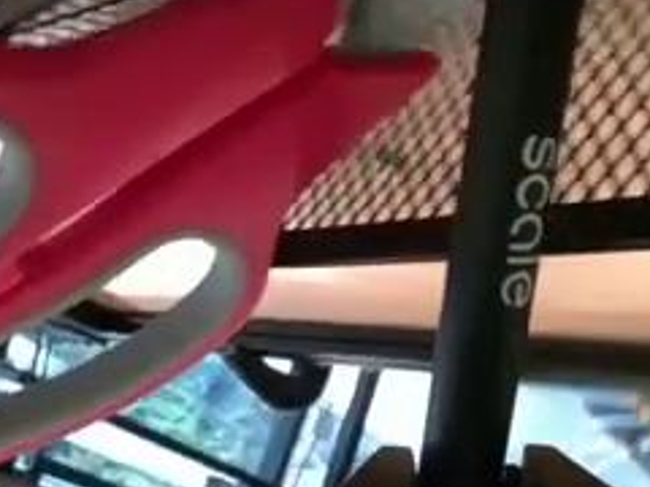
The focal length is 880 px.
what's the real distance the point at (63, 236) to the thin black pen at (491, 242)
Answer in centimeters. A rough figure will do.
It's about 6 cm.
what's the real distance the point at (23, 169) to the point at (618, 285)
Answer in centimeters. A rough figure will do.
It's about 28 cm.
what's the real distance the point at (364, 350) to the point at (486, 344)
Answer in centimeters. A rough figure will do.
It's about 41 cm.
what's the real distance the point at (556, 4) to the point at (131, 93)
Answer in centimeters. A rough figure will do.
It's about 5 cm.
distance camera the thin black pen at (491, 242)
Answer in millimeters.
It's roughly 92 mm from the lens.
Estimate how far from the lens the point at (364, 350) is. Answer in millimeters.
504 mm or so.
